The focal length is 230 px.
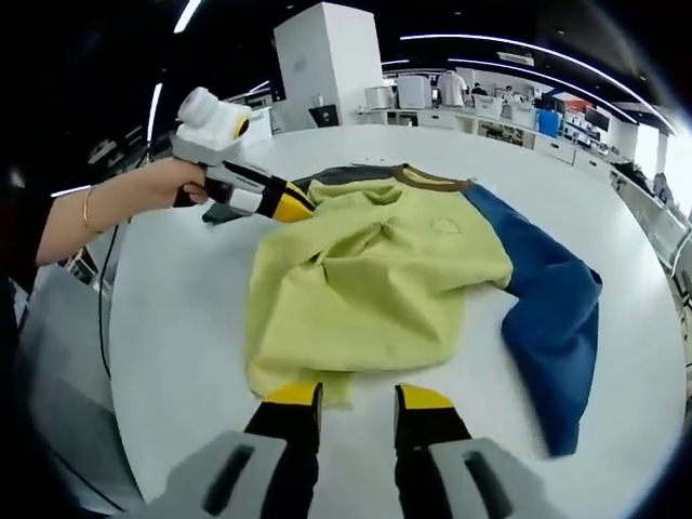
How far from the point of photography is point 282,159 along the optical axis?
599 mm

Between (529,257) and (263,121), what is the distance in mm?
1522

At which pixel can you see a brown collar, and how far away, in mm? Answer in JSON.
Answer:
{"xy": [426, 180], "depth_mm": 330}

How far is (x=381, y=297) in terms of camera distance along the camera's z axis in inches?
6.06

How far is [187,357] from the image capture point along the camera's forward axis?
152mm

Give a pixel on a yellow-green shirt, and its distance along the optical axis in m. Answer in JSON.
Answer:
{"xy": [368, 270], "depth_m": 0.162}

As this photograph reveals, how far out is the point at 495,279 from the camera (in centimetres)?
16.4

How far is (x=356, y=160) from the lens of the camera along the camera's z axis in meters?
0.46

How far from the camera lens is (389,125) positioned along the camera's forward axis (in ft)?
2.83

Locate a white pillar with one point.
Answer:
(330, 60)

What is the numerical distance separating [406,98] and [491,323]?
2444mm

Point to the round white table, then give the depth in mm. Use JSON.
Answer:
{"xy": [174, 324], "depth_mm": 181}

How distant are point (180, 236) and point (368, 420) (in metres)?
0.45

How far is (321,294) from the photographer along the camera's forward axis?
0.17m

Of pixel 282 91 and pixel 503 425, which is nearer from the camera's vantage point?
pixel 503 425

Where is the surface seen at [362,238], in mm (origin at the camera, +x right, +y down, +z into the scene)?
(7, -38, 212)

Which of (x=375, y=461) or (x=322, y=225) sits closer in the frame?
(x=375, y=461)

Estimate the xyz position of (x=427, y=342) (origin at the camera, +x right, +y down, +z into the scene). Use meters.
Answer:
(0.047, 0.042, 0.140)

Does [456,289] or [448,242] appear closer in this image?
[456,289]

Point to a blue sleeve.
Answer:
(551, 302)

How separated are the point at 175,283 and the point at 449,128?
7.624ft

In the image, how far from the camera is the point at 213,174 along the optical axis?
173 millimetres

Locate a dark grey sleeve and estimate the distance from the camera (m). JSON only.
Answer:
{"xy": [336, 176], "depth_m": 0.368}
